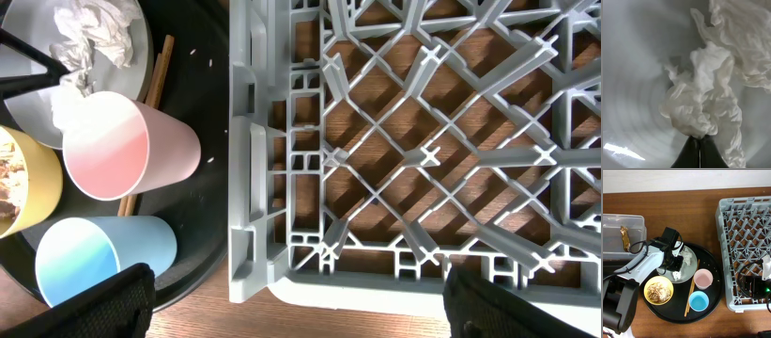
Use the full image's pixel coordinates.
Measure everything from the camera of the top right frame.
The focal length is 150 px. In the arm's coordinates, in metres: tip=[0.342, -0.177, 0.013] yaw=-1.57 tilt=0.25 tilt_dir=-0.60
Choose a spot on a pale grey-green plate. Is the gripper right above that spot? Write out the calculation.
Pale grey-green plate: at (603, 79)
Where the gripper would land: (696, 123)
Gap right in the image ≈ -0.059 m
Gap up in the image ≈ 0.035 m
Image right, in the arm's axes = (cos(yaw), sin(yaw)) = (cos(-1.57), sin(-1.57)) = (0.001, -1.000)
Image up, in the arm's axes = (-sin(yaw), cos(yaw)) = (1.000, 0.001)
Move = gap right × image right + gap up × image up = -0.059 × (0.001, -1.000) + 0.035 × (1.000, 0.001) = (0.035, 0.059) m
Target = tip + move = (0.342, -0.177) + (0.035, 0.059) = (0.377, -0.118) m
Distance to move = √(0.035² + 0.059²) = 0.069 m
Lined up (within 0.02 m)? 0.069 ≥ 0.02, so no
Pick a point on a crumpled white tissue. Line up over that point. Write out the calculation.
Crumpled white tissue: at (703, 100)
Where the gripper would land: (696, 123)
Gap right in the image ≈ 0.002 m
Gap up in the image ≈ 0.023 m
Image right, in the arm's axes = (cos(yaw), sin(yaw)) = (cos(-1.57), sin(-1.57)) = (0.001, -1.000)
Image up, in the arm's axes = (-sin(yaw), cos(yaw)) = (1.000, 0.001)
Move = gap right × image right + gap up × image up = 0.002 × (0.001, -1.000) + 0.023 × (1.000, 0.001) = (0.023, -0.002) m
Target = tip + move = (0.342, -0.177) + (0.023, -0.002) = (0.365, -0.179) m
Distance to move = √(0.023² + (-0.002)²) = 0.023 m
Lined up to begin with (within 0.02 m)? 0.023 ≥ 0.02, so no
